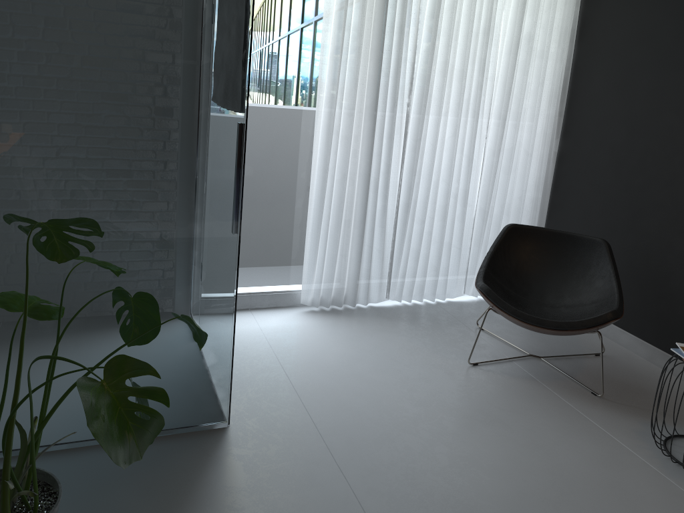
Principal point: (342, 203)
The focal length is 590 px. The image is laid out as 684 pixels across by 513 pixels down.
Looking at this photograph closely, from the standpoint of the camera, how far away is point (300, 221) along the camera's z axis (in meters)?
3.75

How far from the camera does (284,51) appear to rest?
11.4ft

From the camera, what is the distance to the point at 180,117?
2.13 m

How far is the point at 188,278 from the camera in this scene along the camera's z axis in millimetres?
2278

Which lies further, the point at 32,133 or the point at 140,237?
the point at 140,237

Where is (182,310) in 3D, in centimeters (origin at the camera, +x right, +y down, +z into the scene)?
(-62, 42, 230)

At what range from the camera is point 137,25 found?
2007 mm

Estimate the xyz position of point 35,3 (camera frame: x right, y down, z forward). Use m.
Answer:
(-0.98, -0.64, 1.89)

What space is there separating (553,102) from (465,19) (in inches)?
35.1

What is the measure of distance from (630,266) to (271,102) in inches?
94.9

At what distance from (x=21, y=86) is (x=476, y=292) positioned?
127 inches

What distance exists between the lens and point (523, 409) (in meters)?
2.84

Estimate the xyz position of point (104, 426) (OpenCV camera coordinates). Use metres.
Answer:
(-0.48, 0.45, 1.18)

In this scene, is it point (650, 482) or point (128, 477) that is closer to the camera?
point (128, 477)

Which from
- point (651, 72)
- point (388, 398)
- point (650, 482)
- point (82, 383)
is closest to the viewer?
point (82, 383)

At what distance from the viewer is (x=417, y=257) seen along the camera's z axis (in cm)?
396

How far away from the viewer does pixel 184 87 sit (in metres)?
2.11

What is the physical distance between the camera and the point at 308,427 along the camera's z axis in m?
2.53

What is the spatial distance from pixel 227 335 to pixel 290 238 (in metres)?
1.41

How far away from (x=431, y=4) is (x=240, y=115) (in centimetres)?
190

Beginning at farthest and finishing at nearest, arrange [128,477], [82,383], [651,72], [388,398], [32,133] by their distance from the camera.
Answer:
[651,72], [388,398], [128,477], [32,133], [82,383]

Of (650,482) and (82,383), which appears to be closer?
(82,383)

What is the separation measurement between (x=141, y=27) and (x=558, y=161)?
3.15m
